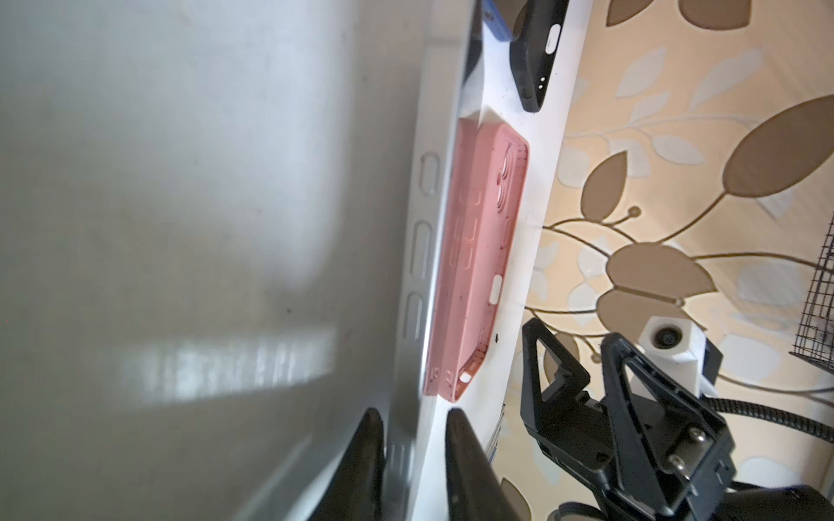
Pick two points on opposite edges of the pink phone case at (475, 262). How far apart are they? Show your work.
Actual size ≈ 14.8 cm
Edge pixels: (457, 399), (495, 123)
Apparent size = √((495 − 457)² + (399 − 123)²) = 279 px
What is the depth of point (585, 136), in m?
0.493
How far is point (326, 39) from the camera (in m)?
0.056
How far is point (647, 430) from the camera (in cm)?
18.4
